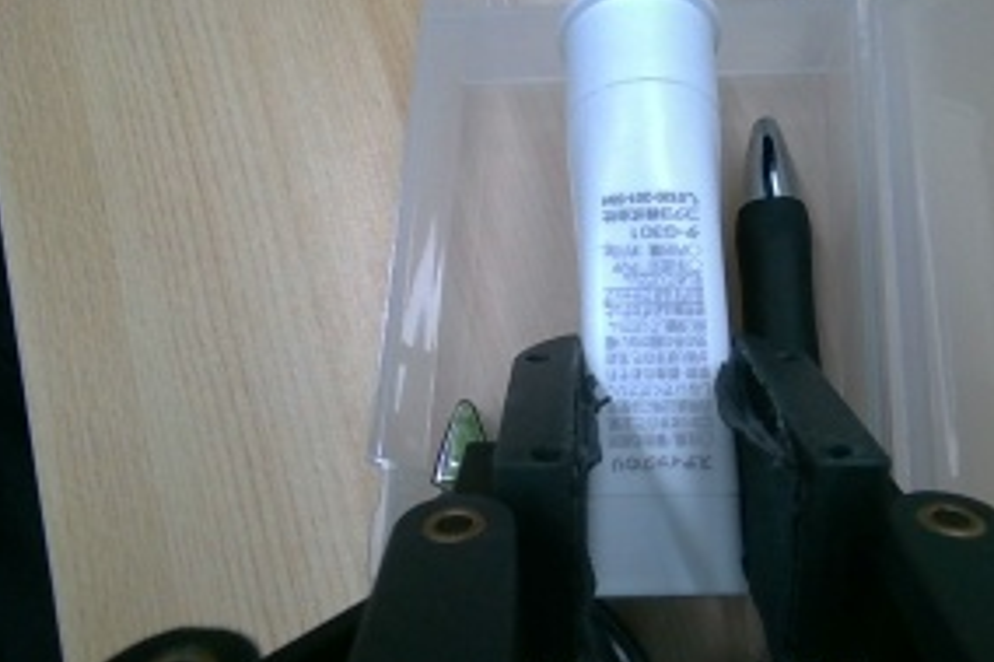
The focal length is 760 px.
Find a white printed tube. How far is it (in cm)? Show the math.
Pixel: (638, 36)
Opposite edges: (584, 289), (724, 283)
Size in pixels = √((724 - 584)² + (289 - 283)²) = 140 px
True size ≈ 1.6 cm
Depth = focal length × true size / size in pixels = 760 × 1.6 / 140 = 8.7 cm
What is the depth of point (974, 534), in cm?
6.5
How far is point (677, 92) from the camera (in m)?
0.09
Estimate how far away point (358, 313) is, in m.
0.14
